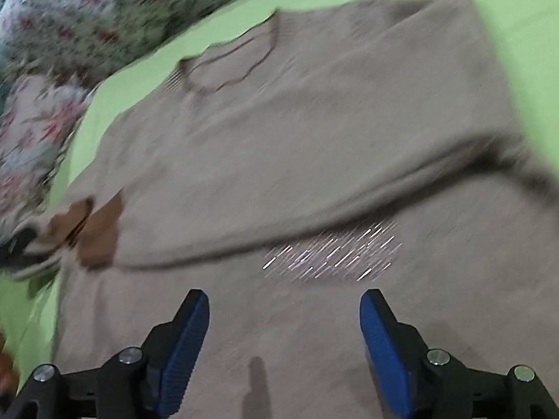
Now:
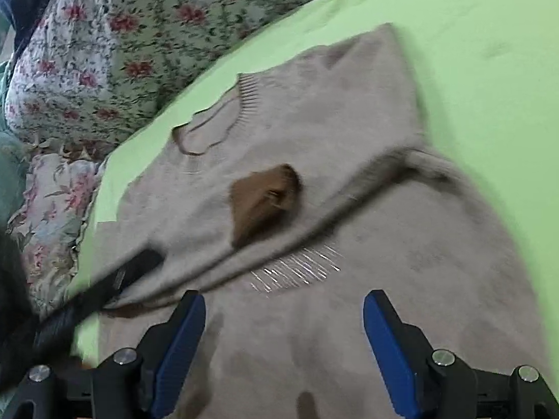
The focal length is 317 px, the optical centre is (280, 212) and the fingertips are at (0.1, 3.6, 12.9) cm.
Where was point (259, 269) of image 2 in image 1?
[280, 246]
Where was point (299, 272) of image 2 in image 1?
[337, 260]
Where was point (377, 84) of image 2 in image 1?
[454, 54]
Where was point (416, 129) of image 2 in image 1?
[508, 118]
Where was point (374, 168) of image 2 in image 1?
[450, 151]
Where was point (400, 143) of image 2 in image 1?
[487, 129]
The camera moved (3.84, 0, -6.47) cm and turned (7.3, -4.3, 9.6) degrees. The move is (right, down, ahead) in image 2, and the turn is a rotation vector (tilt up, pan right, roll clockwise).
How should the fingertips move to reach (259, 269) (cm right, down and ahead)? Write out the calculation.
Match in image 1: (280, 246)
Lens distortion: small
Without the rotation = (280, 246) rotated by (-7.3, 4.3, -9.6) degrees = (313, 285)
Parallax in x = 313 - 259 = 54 px
Pixels from centre = 313 - 280 = 33 px
Depth = (focal length · move right - pixels from centre · move ahead) / parallax = (317 · 3.84 - 33 · (-6.47)) / 54 = (1217.28 - (-213.51)) / 54 = 1430.79 / 54 = 26.5 cm
Right of the camera = (x - centre x) · depth / focal length = (259 - 280) · 26.5 / 317 = -1.8 cm
Down from the camera = (y - centre y) · depth / focal length = (269 - 212) · 26.5 / 317 = 4.8 cm
Offset = (right, down, depth) - fingertips = (-1.8, 4.8, 26.5) - (0.1, 3.6, 12.9) = (-1.9, 1.2, 13.6) cm
Between the fingers? no
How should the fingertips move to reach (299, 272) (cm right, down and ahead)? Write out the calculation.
Match in image 1: (337, 260)
Lens distortion: small
Without the rotation = (337, 260) rotated by (-7.3, 4.3, -9.6) degrees = (375, 291)
Parallax in x = 375 - 299 = 76 px
Pixels from centre = 375 - 280 = 95 px
Depth = (focal length · move right - pixels from centre · move ahead) / parallax = (317 · 3.84 - 95 · (-6.47)) / 76 = (1217.28 - (-614.65)) / 76 = 1831.93 / 76 = 24.1 cm
Right of the camera = (x - centre x) · depth / focal length = (299 - 280) · 24.1 / 317 = 1.4 cm
Down from the camera = (y - centre y) · depth / focal length = (272 - 212) · 24.1 / 317 = 4.6 cm
Offset = (right, down, depth) - fingertips = (1.4, 4.6, 24.1) - (0.1, 3.6, 12.9) = (1.3, 1.0, 11.2) cm
Between the fingers? no
